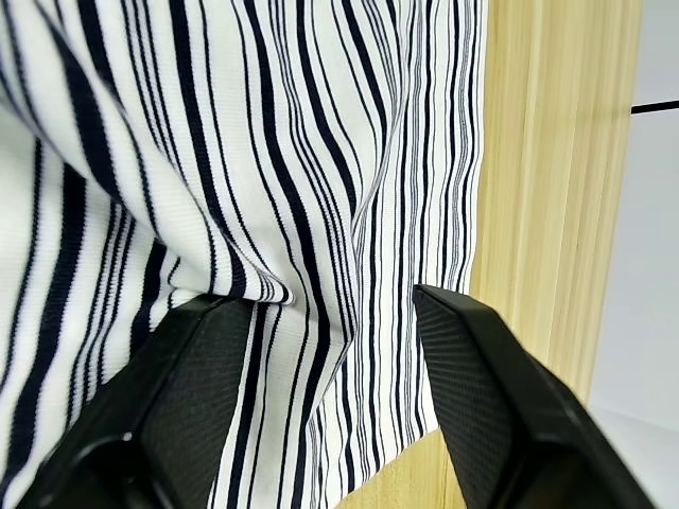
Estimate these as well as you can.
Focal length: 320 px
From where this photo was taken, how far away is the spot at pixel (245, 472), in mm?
About 98 mm.
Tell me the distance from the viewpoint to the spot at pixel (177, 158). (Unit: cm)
About 7.6 cm.
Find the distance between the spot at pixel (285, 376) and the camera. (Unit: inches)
About 4.0 in.
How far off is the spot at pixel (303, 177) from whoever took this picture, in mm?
About 98 mm.
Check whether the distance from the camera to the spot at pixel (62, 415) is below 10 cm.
Yes.
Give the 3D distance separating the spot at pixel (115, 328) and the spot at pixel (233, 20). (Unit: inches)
About 3.1 in.
